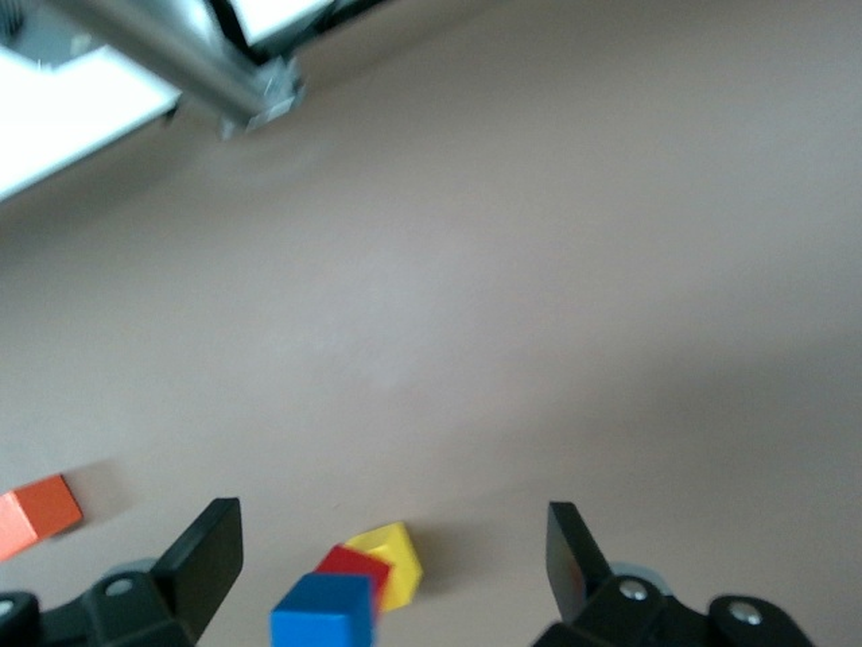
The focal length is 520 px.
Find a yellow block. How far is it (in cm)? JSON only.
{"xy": [391, 545], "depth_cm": 41.4}
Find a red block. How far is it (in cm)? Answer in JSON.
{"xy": [41, 508], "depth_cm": 48.0}
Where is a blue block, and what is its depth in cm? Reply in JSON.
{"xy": [325, 612], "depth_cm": 30.4}
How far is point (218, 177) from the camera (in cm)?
46.5
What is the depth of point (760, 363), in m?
0.387
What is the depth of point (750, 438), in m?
0.390
